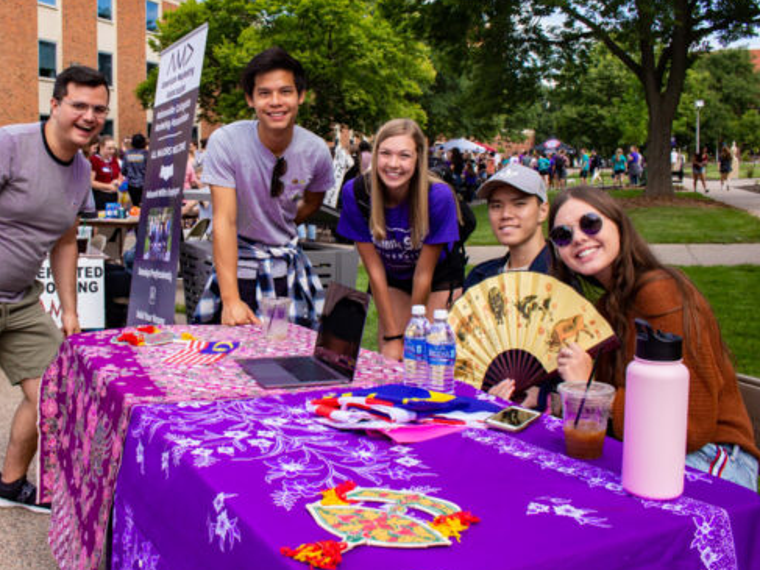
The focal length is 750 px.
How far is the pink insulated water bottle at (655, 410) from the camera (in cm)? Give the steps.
Endpoints: (660, 330), (651, 500)
Real span ~ 30.4 cm
Apparent span = sqrt((660 - 651)**2 + (500 - 330)**2) = 170 px
Distance = focal length * real span / apparent span = 750 * 30.4 / 170 = 134.1 cm
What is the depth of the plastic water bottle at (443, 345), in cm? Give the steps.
Endpoints: (441, 309), (441, 391)
Real span ~ 23.1 cm
Apparent span = 391 - 309 = 82 px
Distance = focal length * real span / apparent span = 750 * 23.1 / 82 = 211.3 cm
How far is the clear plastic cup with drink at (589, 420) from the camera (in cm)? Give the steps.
Endpoints: (589, 382), (589, 459)
Real span ~ 16.5 cm
Apparent span = 459 - 382 = 77 px
Distance = focal length * real span / apparent span = 750 * 16.5 / 77 = 160.7 cm
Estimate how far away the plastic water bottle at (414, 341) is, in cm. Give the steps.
Endpoints: (417, 304), (413, 386)
Real span ~ 23.6 cm
Apparent span = sqrt((417 - 413)**2 + (386 - 304)**2) = 82 px
Distance = focal length * real span / apparent span = 750 * 23.6 / 82 = 215.9 cm
